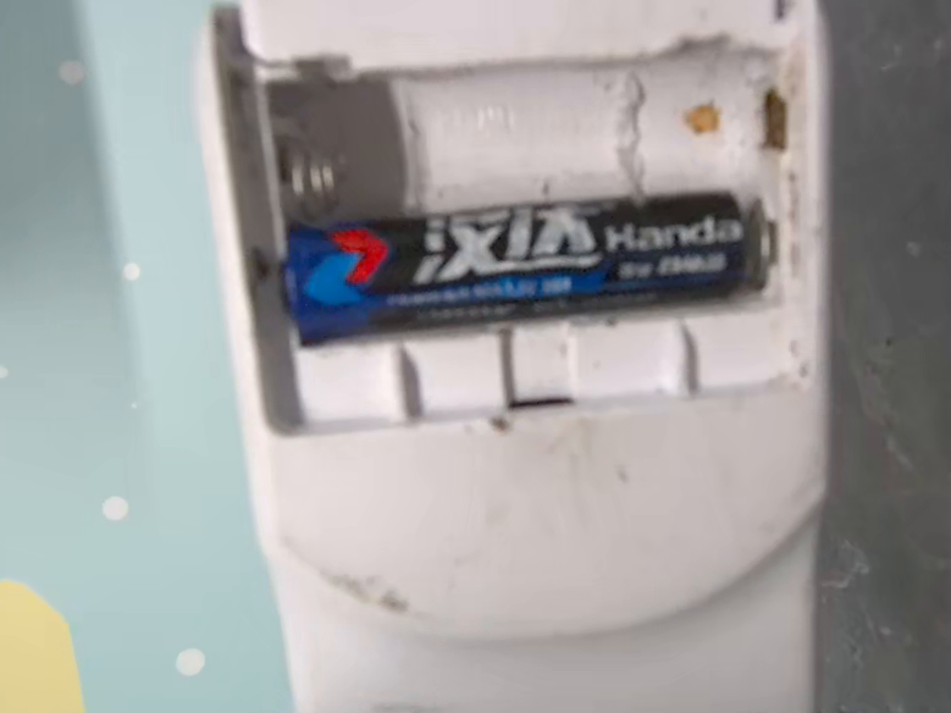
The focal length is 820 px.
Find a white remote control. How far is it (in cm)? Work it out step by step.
Position in the image: (524, 563)
Opposite edges: (256, 516), (827, 461)
Apparent size = sqrt((827 - 256)**2 + (516 - 461)**2) = 574 px
Physical size ~ 5.5 cm
Distance from the camera = focal length * physical size / apparent size = 820 * 5.5 / 574 = 7.9 cm
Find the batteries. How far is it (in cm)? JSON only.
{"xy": [524, 270], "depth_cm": 7.6}
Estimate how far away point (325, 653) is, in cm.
8.2
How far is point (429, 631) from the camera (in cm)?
7.9
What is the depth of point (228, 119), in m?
0.07
